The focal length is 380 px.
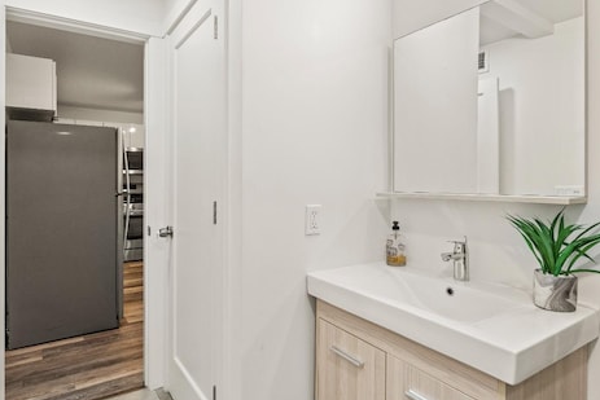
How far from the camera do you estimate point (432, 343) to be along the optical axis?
1.05 metres

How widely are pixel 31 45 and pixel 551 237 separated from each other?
3984 millimetres

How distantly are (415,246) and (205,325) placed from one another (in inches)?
39.1

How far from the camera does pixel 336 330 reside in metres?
1.43

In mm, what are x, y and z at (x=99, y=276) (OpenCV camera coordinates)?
(-1616, 607, 3041)

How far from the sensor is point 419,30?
5.27 ft

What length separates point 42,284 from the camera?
2821 mm

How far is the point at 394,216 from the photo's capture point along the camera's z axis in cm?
179

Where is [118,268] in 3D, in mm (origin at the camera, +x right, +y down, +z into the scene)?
(-1510, 563, 3148)

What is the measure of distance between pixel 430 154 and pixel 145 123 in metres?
1.60

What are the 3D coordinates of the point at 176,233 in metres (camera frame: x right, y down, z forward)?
(-0.68, 0.18, 2.09)

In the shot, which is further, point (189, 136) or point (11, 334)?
point (11, 334)

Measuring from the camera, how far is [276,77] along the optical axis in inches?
54.8

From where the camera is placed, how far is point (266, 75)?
1.37 meters

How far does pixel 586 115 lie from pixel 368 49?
2.79 feet

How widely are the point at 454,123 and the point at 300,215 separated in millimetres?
715

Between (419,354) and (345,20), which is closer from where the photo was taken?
(419,354)

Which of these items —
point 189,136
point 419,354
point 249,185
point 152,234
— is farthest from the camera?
point 152,234

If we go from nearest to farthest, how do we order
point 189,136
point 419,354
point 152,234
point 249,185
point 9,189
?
point 419,354 < point 249,185 < point 189,136 < point 152,234 < point 9,189

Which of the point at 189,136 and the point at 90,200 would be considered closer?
the point at 189,136

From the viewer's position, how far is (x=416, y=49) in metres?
1.62

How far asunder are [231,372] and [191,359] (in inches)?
22.5

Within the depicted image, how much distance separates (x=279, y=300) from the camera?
146 centimetres
